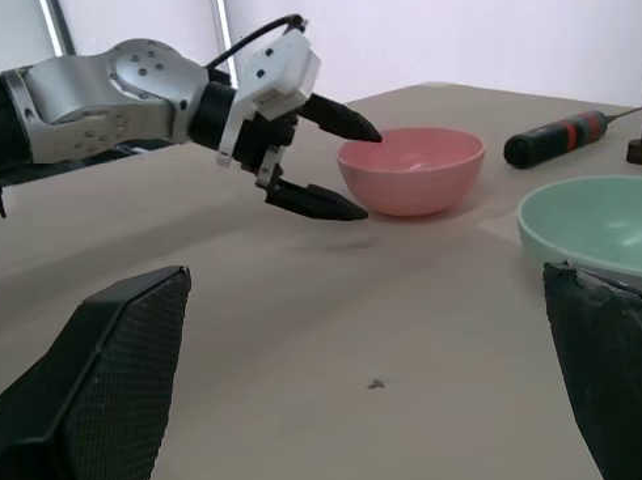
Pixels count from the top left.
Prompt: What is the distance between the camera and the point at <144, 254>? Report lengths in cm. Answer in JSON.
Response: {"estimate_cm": 42.3}

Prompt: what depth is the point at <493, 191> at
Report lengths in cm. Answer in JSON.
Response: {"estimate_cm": 48.4}

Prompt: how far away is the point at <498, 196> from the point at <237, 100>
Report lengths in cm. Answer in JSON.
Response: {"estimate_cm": 26.3}

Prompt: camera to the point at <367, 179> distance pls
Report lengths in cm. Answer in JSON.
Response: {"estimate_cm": 41.2}

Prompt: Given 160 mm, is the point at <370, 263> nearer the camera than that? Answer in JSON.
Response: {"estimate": false}

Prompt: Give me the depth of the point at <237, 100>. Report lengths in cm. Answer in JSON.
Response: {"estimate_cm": 33.2}

